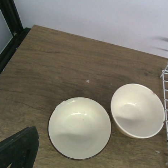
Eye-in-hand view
What's the horizontal offset of the white bowl at column 79, row 127 from the tool tip in this view?
Answer:
5 centimeters to the left
If the hand keeps moving straight where it points, how far until the fingertips are level with the white bowl at column 79, row 127?
Answer:
14 centimeters
